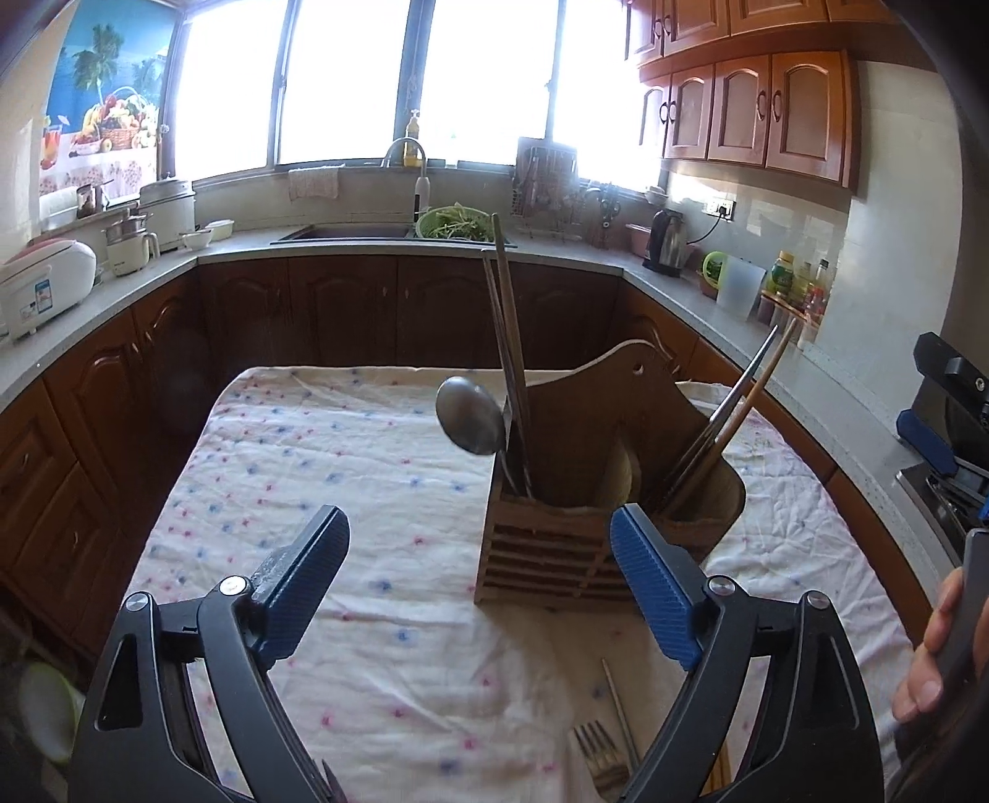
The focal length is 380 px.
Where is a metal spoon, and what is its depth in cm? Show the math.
Position in the image: (471, 419)
Edges: (469, 452), (502, 413)
Size in the image = √((502 − 469)² + (452 − 413)²) = 51 px
Real size ≈ 2.2 cm
Depth = focal length × real size / size in the image = 380 × 2.2 / 51 = 16.4 cm
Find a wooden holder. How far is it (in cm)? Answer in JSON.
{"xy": [547, 547], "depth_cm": 20.5}
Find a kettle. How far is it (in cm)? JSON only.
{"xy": [667, 238], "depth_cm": 112.0}
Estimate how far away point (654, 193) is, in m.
1.51
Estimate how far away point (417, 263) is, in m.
1.08
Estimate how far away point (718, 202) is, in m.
1.23
